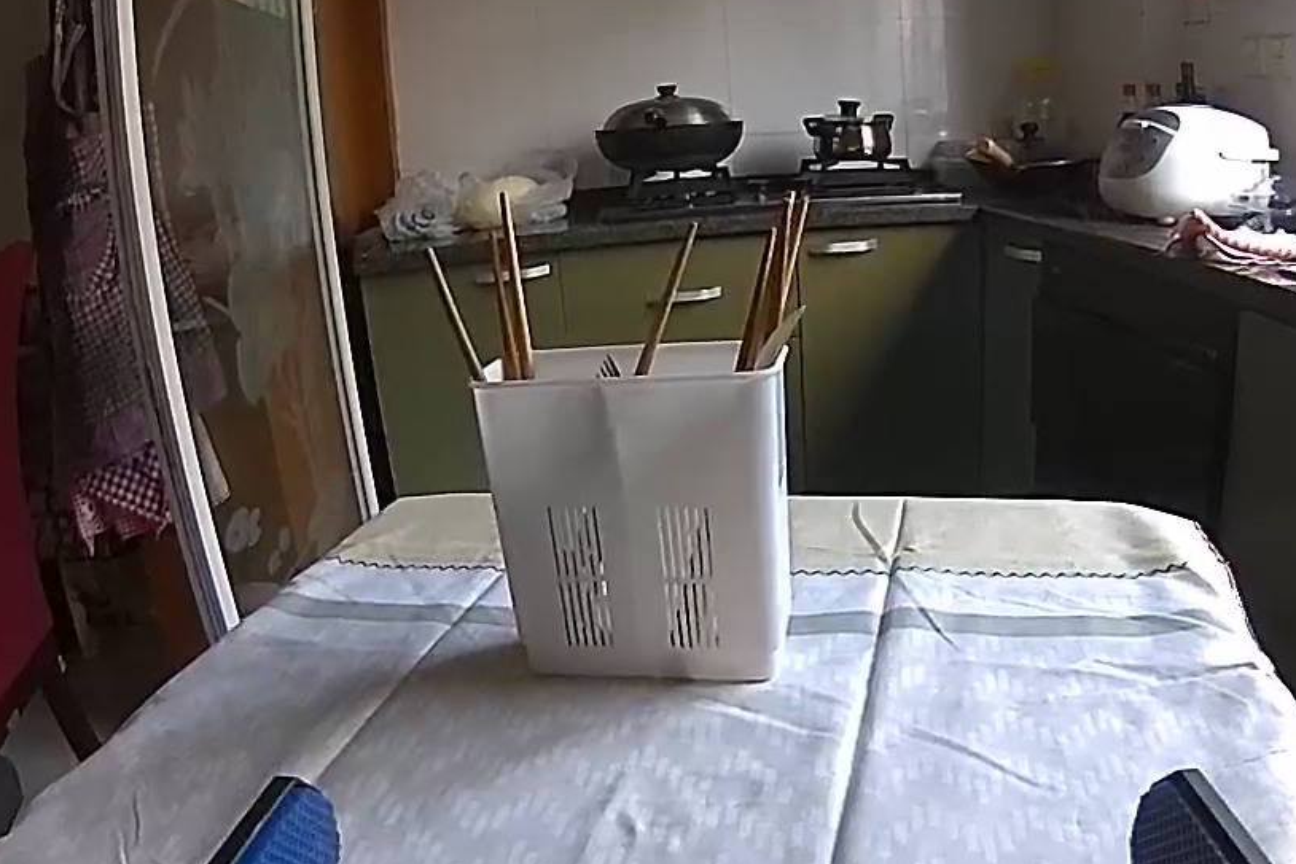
### Would the test x > width / 2 evaluate to true for the rice cooker?
A. yes B. no
A. yes

### Suppose the image is cut down the middle and the two halves trade places. Would the rice cooker then sit in the left-hand half?
A. no B. yes
B. yes

